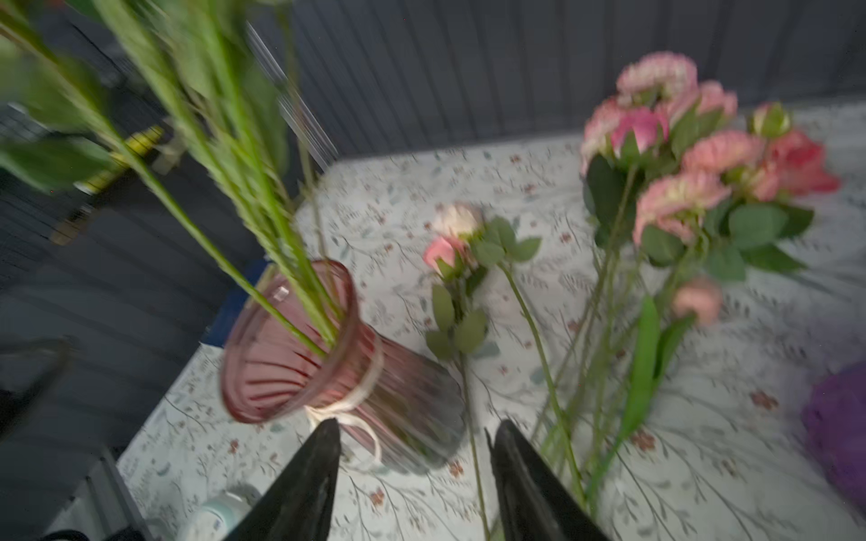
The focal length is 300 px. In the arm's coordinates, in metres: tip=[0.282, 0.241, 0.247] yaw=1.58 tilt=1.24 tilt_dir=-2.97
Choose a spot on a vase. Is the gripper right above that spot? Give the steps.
Vase: pixel (275, 378)
Spot straight below the gripper: (531, 512)
Error right in the image: about -0.123 m
Error up in the image: about 0.058 m
Image right, in the arm's axes = (cos(yaw), sin(yaw)) = (cos(1.58), sin(1.58)) = (-0.009, 1.000)
Image up, in the arm's axes = (-sin(yaw), cos(yaw)) = (-1.000, -0.009)
Move = error right * image right + error up * image up = -0.123 * (-0.009, 1.000) + 0.058 * (-1.000, -0.009) = (-0.057, -0.124) m
Target = tip + move = (0.282, 0.241) + (-0.057, -0.124) = (0.225, 0.117) m
Distance to move = sqrt((-0.057)^2 + (-0.124)^2) = 0.136 m
Lined up (within 0.02 m)? 0.136 >= 0.02, so no
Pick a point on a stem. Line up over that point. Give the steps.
Stem: pixel (542, 357)
Spot straight below the gripper: (531, 512)
Error right in the image: about 0.043 m
Error up in the image: about 0.111 m
Image right, in the arm's axes = (cos(yaw), sin(yaw)) = (cos(1.58), sin(1.58)) = (-0.009, 1.000)
Image up, in the arm's axes = (-sin(yaw), cos(yaw)) = (-1.000, -0.009)
Move = error right * image right + error up * image up = 0.043 * (-0.009, 1.000) + 0.111 * (-1.000, -0.009) = (-0.111, 0.042) m
Target = tip + move = (0.282, 0.241) + (-0.111, 0.042) = (0.171, 0.283) m
Distance to move = sqrt((-0.111)^2 + 0.042^2) = 0.119 m
Lined up before moving (within 0.02 m)? 0.119 >= 0.02, so no
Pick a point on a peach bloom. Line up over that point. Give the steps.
Peach bloom: pixel (699, 294)
Spot straight below the gripper: (531, 512)
Error right in the image: about 0.180 m
Error up in the image: about 0.129 m
Image right, in the arm's axes = (cos(yaw), sin(yaw)) = (cos(1.58), sin(1.58)) = (-0.009, 1.000)
Image up, in the arm's axes = (-sin(yaw), cos(yaw)) = (-1.000, -0.009)
Move = error right * image right + error up * image up = 0.180 * (-0.009, 1.000) + 0.129 * (-1.000, -0.009) = (-0.131, 0.179) m
Target = tip + move = (0.282, 0.241) + (-0.131, 0.179) = (0.151, 0.420) m
Distance to move = sqrt((-0.131)^2 + 0.179^2) = 0.222 m
Lined up before moving (within 0.02 m)? 0.222 >= 0.02, so no
